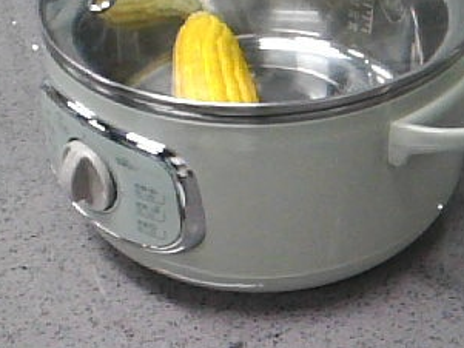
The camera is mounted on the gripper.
Starting at the round knob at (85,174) and applying the offset to the corn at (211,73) twice, on which side of the corn do you land, left or right?
A. left B. right
B
Which way would a fan aimed from the round knob at the corn push the air, right or left as seen by the camera?
A. left B. right
B
